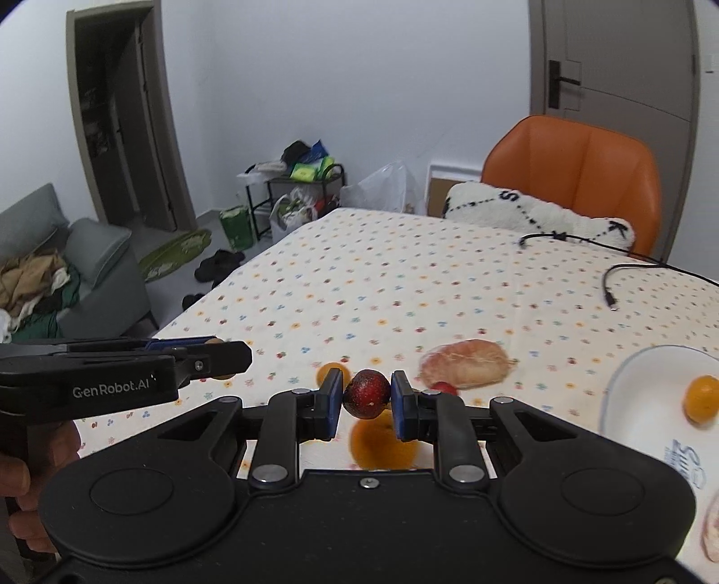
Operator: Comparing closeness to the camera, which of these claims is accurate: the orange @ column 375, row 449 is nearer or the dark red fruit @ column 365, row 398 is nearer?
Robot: the dark red fruit is nearer
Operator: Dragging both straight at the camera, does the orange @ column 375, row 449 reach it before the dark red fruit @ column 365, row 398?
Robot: no
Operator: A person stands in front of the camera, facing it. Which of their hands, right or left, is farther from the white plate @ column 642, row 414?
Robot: right
